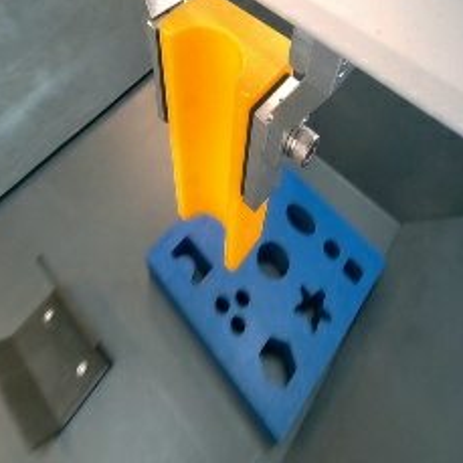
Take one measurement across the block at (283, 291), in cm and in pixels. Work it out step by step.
Real size ≈ 23.7 cm
Endpoints: (207, 347), (359, 236)
Size in the image = sqrt((359 - 207)^2 + (347 - 236)^2) = 188 px
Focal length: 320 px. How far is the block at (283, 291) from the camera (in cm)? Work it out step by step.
Distance = focal length * real size / size in the image = 320 * 23.7 / 188 = 40.3 cm
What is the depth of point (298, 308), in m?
0.406
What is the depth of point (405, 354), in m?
0.352
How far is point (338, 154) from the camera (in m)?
0.527
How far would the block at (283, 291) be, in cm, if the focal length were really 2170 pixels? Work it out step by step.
Distance = focal length * real size / size in the image = 2170 * 23.7 / 188 = 273.6 cm
